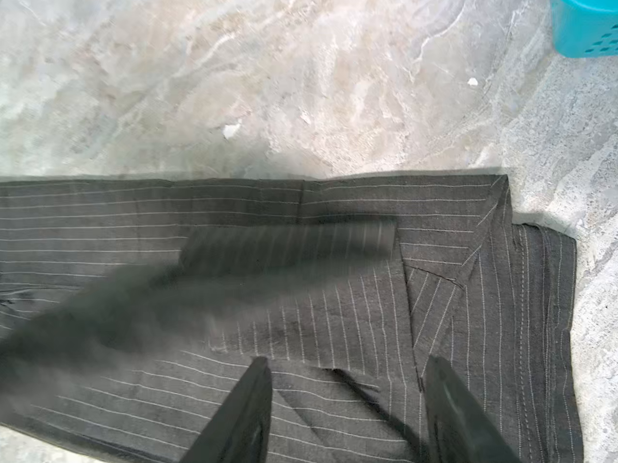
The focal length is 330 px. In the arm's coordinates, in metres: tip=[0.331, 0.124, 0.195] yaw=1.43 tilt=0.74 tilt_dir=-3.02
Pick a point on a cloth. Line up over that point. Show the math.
Cloth: pixel (467, 296)
Going straight down, the gripper lands at: (394, 310)
Error right in the image ≈ 0.058 m
Error up in the image ≈ 0.011 m
Image right, in the arm's axes = (cos(yaw), sin(yaw)) = (cos(1.43), sin(1.43)) = (0.140, 0.990)
Image up, in the arm's axes = (-sin(yaw), cos(yaw)) = (-0.990, 0.140)
Move = error right × image right + error up × image up = 0.058 × (0.140, 0.990) + 0.011 × (-0.990, 0.140) = (-0.003, 0.059) m
Target = tip + move = (0.331, 0.124) + (-0.003, 0.059) = (0.328, 0.183) m
Length of the move = √((-0.003)² + 0.059²) = 0.059 m
Lined up to begin with (within 0.02 m)? 0.059 ≥ 0.02, so no
